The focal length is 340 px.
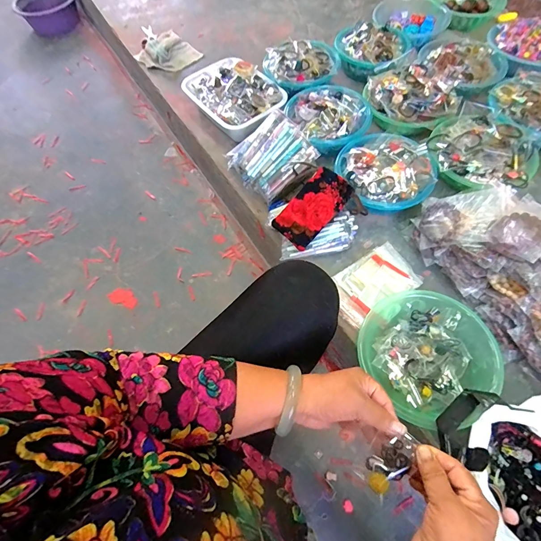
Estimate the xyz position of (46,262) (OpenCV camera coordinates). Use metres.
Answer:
(-0.683, -0.024, 1.042)

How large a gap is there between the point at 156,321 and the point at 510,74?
1.204m

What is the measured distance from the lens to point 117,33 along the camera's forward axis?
50.78 inches

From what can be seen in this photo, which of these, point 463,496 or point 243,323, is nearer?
point 463,496

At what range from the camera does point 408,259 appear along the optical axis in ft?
2.514

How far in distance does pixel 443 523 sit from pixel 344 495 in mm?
487

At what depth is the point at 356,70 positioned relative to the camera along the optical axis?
3.444ft

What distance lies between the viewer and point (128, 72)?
4.404 ft

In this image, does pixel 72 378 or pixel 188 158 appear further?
pixel 188 158

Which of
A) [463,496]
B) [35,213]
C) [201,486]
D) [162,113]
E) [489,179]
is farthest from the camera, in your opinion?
[162,113]

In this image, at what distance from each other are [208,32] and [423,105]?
0.853m

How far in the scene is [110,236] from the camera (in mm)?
1071

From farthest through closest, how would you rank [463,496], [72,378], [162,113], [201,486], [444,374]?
[162,113]
[444,374]
[463,496]
[72,378]
[201,486]

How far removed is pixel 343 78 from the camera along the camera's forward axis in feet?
3.493

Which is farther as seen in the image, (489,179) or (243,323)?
(489,179)

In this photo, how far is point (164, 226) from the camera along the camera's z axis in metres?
1.080

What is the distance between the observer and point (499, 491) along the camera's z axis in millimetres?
529

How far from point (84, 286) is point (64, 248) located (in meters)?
0.182

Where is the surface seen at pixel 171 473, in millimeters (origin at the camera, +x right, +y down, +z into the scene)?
(-71, 145, 245)

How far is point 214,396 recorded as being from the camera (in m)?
0.350

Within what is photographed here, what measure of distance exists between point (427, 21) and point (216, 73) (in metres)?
0.741

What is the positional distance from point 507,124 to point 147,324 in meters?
1.047

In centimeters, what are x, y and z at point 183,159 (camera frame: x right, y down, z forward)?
(-30.9, -39.3, 120.9)
